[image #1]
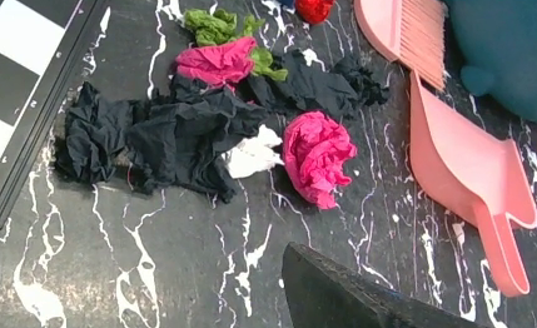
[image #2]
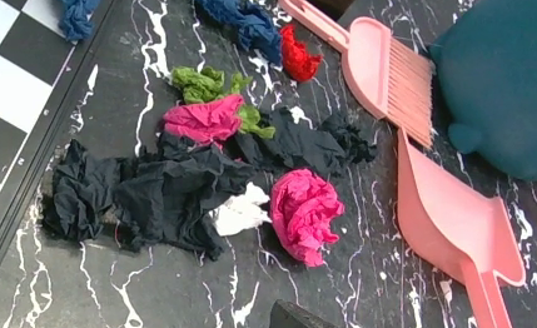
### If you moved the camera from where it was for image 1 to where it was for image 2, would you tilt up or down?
up

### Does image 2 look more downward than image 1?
no

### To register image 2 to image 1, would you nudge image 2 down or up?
up

